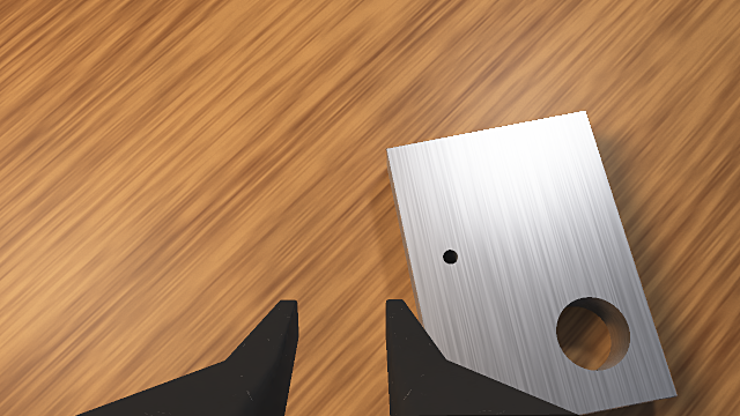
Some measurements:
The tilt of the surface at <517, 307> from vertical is 90 degrees.
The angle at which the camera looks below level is 72 degrees.
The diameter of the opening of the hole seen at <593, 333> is 4 cm.
